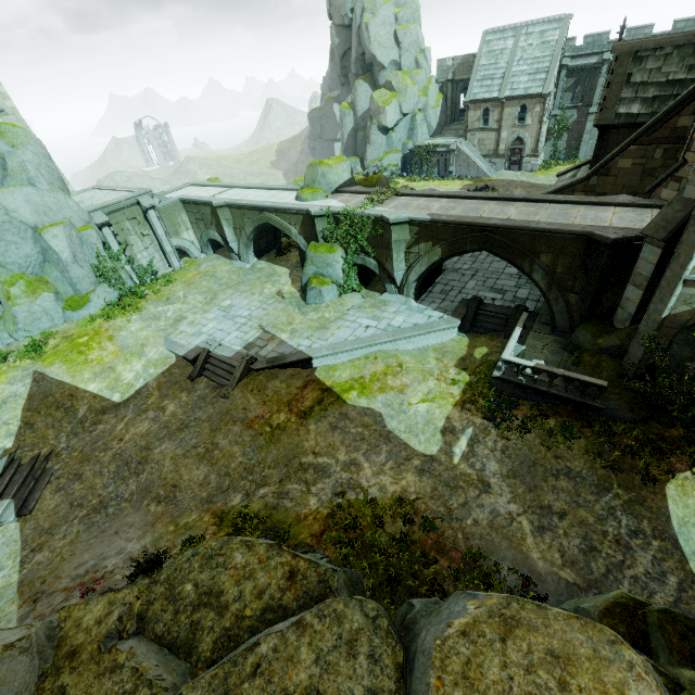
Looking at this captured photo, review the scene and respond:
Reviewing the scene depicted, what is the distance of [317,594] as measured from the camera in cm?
471

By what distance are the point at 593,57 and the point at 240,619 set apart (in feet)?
175

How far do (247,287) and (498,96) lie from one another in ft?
117

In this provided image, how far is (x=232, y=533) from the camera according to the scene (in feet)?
38.2

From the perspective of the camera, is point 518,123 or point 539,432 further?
point 518,123

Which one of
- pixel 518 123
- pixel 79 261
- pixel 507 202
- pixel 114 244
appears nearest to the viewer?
pixel 507 202

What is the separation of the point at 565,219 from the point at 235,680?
709 inches

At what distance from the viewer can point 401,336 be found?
18.0 meters

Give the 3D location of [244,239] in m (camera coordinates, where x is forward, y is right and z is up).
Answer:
(26.02, -7.68, 8.09)

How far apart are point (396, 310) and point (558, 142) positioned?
37922 millimetres

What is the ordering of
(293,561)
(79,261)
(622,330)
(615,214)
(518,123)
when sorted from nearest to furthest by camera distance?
(293,561)
(622,330)
(615,214)
(79,261)
(518,123)

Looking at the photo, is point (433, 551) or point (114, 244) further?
point (114, 244)

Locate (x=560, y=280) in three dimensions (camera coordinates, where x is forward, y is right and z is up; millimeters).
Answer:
(15203, 9336, 2922)

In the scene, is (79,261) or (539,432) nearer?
(539,432)

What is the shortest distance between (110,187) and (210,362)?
2026cm

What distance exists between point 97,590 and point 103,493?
4878mm

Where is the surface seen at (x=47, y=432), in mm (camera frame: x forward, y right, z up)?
(16641, -14379, -4082)

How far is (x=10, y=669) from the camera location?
4.26 metres

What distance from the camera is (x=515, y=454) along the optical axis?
1330 centimetres

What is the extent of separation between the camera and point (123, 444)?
53.0ft

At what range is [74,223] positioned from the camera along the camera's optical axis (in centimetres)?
2159

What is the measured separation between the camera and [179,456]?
15.3 metres

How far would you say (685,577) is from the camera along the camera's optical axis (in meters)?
9.80
